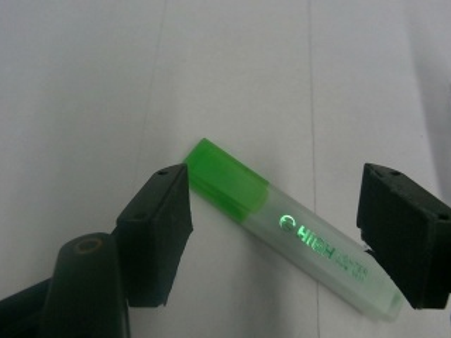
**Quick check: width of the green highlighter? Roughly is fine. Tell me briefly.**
Somewhere near 2 cm.

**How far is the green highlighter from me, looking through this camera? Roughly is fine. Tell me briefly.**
Roughly 14 cm.

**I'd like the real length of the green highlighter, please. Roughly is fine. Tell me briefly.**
Looks like 12 cm.

